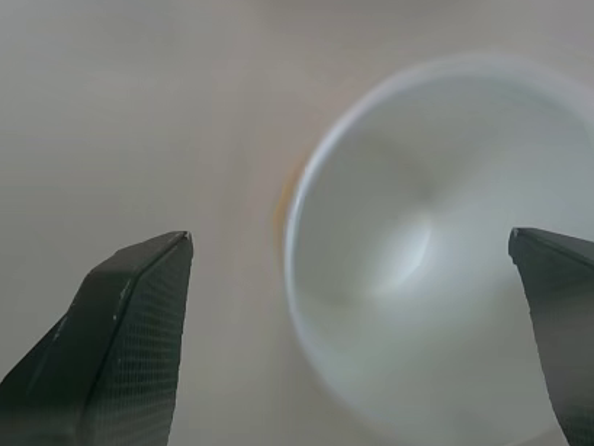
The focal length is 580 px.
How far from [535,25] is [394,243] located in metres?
0.091

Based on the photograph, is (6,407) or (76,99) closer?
(6,407)

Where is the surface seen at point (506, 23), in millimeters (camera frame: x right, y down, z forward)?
(72, -68, 194)

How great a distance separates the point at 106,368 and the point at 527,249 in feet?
0.229

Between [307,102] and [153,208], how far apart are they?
60mm

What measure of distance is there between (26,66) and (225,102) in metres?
0.061

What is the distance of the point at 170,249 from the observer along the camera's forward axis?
92 mm

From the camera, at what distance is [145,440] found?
0.076 meters

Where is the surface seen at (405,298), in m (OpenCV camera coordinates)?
(0.036, 0.025, 0.191)

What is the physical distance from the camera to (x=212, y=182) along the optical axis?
0.185 metres

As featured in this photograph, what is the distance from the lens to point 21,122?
0.172m

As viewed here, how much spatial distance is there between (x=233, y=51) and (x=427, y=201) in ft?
0.263

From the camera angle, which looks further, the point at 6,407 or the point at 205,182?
the point at 205,182

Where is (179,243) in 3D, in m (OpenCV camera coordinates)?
(-0.020, 0.003, 0.096)

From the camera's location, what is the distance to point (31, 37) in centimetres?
16.9

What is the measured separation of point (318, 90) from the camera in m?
0.188

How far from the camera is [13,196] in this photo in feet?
0.573

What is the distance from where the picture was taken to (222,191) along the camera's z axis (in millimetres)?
186

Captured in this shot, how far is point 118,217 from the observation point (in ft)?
0.593

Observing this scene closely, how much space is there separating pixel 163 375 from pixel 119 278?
0.018 m
